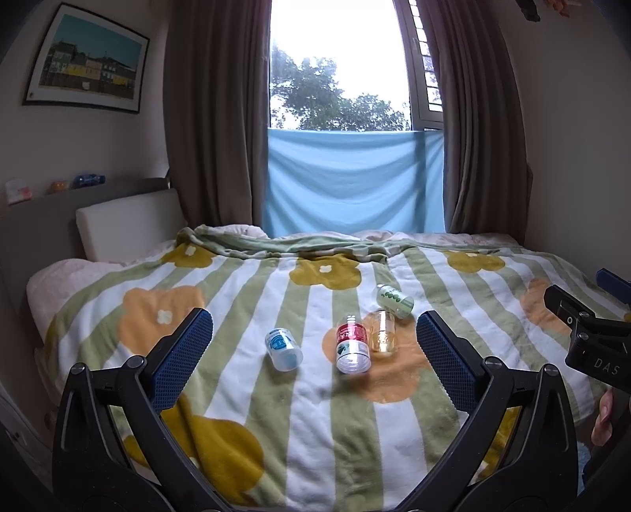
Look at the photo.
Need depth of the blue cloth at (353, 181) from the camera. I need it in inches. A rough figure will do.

about 53 in

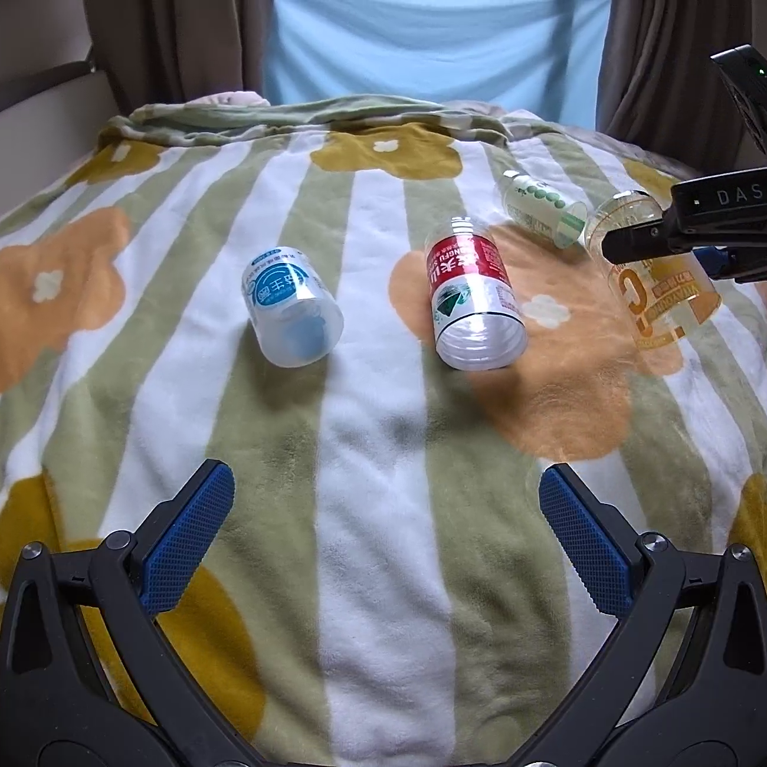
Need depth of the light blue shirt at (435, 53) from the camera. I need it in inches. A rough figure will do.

about 31 in

